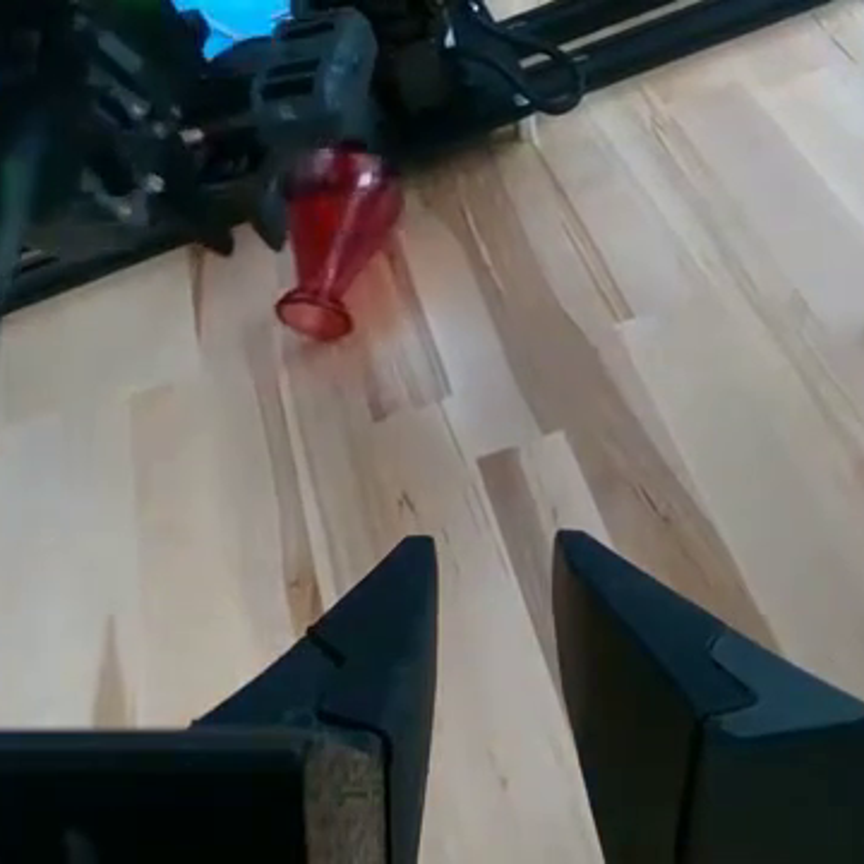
**sideways + vertical offset from gripper axis to the red vase located at 344,193
Report lengths in cm. Just the number. Positive means right and up.**
-5, 3

